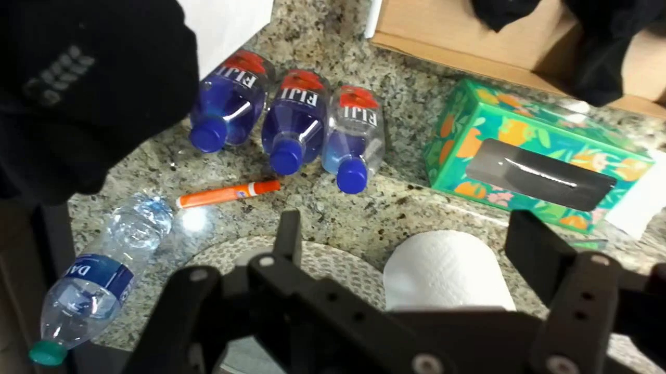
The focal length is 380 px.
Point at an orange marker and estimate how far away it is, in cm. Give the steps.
Pixel: (229, 194)
Edge pixels: (176, 203), (280, 183)
Size in pixels = √((280 - 176)² + (203 - 183)²) = 106 px
True size ≈ 13.0 cm
Distance = focal length × true size / size in pixels = 380 × 13.0 / 106 = 46.6 cm
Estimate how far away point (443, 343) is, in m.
0.085
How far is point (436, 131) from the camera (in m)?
0.510
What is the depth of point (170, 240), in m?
0.523
